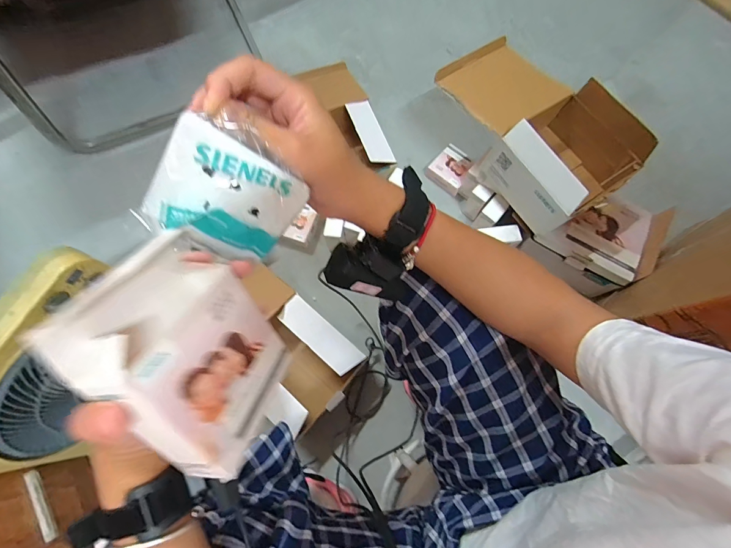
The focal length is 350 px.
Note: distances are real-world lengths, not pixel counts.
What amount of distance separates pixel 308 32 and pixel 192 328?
46.54 inches

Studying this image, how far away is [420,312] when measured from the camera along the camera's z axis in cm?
35.8

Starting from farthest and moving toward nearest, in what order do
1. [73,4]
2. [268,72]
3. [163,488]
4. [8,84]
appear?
1. [73,4]
2. [8,84]
3. [163,488]
4. [268,72]

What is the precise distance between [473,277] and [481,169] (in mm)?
543

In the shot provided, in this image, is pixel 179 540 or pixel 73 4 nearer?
pixel 179 540

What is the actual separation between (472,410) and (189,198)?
0.338m

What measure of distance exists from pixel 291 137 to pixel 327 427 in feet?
2.119

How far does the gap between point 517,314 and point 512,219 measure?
506 mm

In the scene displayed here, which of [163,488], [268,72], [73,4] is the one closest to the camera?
[268,72]

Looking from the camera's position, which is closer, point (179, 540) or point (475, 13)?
point (179, 540)

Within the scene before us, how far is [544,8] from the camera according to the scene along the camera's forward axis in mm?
1116

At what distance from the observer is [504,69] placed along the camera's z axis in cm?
75.9

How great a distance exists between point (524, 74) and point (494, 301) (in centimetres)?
66.4

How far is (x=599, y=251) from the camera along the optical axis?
72.4 cm

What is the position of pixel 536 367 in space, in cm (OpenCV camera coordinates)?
(18.6, 10.2, 37.9)

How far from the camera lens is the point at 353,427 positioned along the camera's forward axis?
72.3 centimetres

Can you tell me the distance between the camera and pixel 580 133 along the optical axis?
734 millimetres

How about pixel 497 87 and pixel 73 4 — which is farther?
pixel 73 4

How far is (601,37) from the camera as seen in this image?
3.510ft

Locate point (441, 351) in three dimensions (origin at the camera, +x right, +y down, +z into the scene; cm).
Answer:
(7.8, 7.9, 35.9)

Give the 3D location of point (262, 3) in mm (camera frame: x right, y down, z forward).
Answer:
(-326, -855, 1105)

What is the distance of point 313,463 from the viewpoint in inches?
27.55

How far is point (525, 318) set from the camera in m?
0.307
